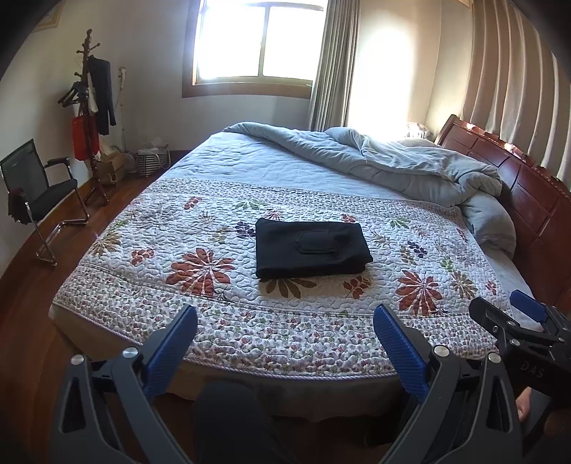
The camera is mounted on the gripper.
Given the spot at pixel <236, 105> and the spot at pixel <300, 234>, return the one closer to the camera. Reply in plain English.
=> From the camera's viewpoint, the closer of the spot at pixel <236, 105> and the spot at pixel <300, 234> is the spot at pixel <300, 234>.
Point to a floral quilted bed.
=> <142, 271>
Compute the depth of the spot at pixel <310, 223> in camera coordinates. (in inches) Reply in plain English.
=> The camera's distance to the spot at pixel <310, 223> comes out to 26.0 inches.
